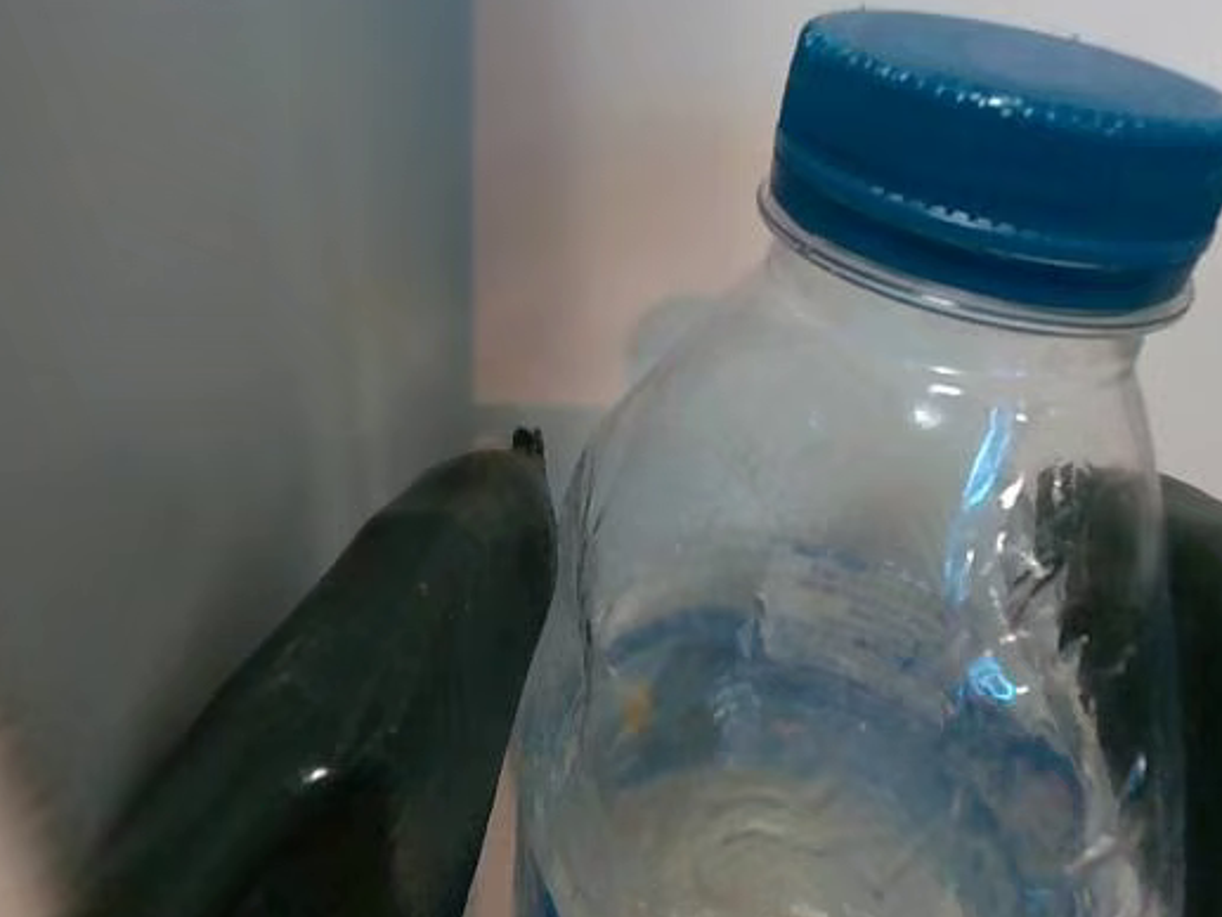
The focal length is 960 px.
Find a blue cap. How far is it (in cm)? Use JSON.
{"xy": [998, 145], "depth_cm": 6.0}
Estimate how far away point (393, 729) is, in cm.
6.2
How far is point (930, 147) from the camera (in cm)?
6.1
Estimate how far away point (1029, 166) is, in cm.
6.0
